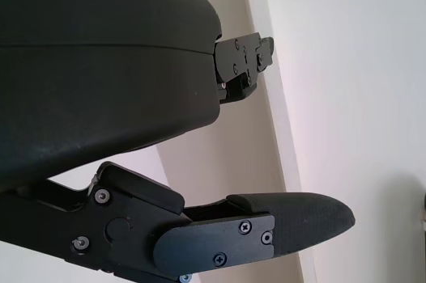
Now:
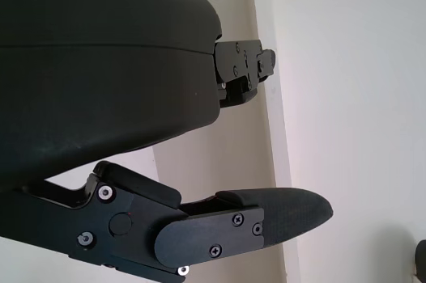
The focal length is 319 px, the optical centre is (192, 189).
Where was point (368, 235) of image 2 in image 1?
[376, 186]
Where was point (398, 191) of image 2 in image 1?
[404, 138]
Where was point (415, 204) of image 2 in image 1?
[423, 150]
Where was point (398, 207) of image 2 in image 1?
[406, 155]
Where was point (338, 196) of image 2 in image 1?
[343, 150]
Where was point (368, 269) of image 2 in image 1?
[378, 219]
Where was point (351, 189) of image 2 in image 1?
[355, 142]
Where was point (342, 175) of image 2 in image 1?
[345, 128]
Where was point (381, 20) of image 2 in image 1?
out of view
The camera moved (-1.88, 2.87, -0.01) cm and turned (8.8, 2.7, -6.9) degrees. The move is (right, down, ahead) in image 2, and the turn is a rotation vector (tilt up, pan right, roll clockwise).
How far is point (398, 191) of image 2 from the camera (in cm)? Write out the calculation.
Match in image 1: (404, 138)
Lens distortion: small
With the camera's turn undone = (404, 138) rotated by (-8.8, -2.7, 6.9) degrees = (383, 212)
Parallax in y = 212 - 191 = 21 px
Pixels from centre = 212 - 189 = 23 px
Depth = (focal length * move down - pixels from centre * move ahead) / parallax = (319 * 2.87 - 23 * (-0.01)) / 21 = (915.53 - (-0.23)) / 21 = 915.76 / 21 = 43.6 cm
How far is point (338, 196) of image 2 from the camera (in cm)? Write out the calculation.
Match in image 1: (343, 150)
Lens distortion: small
With the camera's turn undone = (343, 150) rotated by (-8.8, -2.7, 6.9) degrees = (325, 216)
Parallax in y = 216 - 196 = 20 px
Pixels from centre = 216 - 189 = 27 px
Depth = (focal length * move down - pixels from centre * move ahead) / parallax = (319 * 2.87 - 27 * (-0.01)) / 20 = (915.53 - (-0.27)) / 20 = 915.8 / 20 = 45.8 cm
